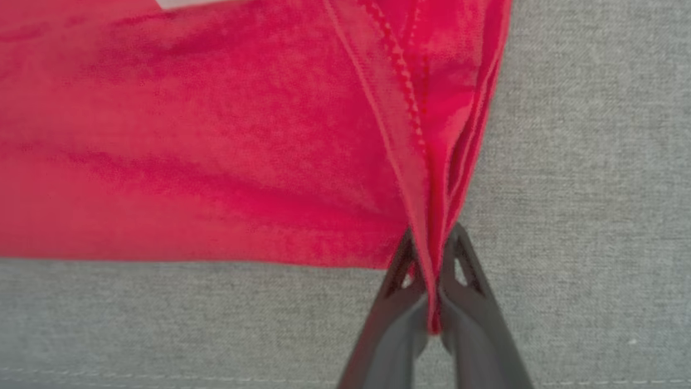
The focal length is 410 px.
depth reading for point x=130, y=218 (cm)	15
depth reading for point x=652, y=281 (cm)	12
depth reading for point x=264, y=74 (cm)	14
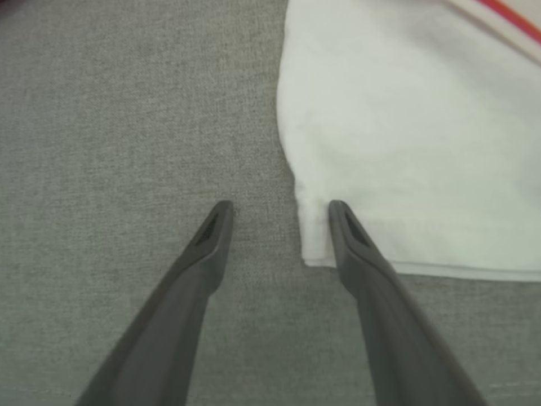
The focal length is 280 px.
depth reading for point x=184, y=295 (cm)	7
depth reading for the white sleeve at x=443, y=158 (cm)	10
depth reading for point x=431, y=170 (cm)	10
